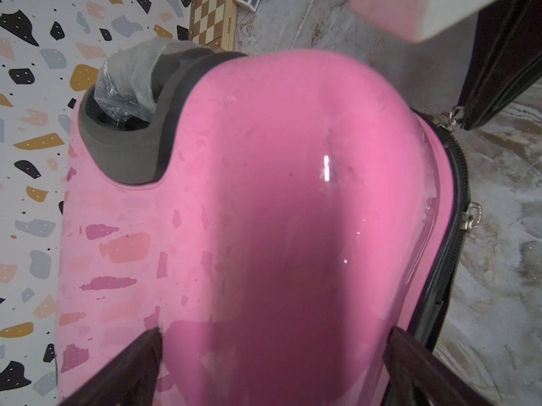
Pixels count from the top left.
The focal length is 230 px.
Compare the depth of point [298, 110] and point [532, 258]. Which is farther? Point [532, 258]
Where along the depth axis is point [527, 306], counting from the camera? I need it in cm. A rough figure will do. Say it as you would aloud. Eighteen centimetres
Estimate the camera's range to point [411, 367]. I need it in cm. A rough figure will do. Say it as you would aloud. Seven centimetres
